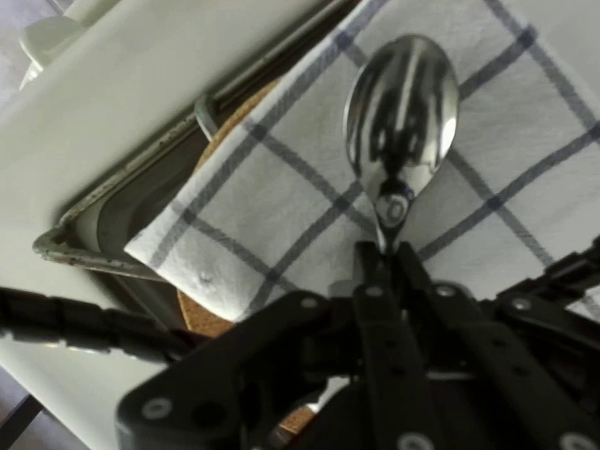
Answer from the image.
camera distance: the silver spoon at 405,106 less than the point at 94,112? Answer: yep
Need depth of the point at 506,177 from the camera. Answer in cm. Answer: 15.7cm
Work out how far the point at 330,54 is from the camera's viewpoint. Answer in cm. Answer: 13.9cm
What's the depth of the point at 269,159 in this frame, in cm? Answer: 15.4cm
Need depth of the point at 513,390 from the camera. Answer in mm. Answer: 82mm
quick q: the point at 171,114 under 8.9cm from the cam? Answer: nope
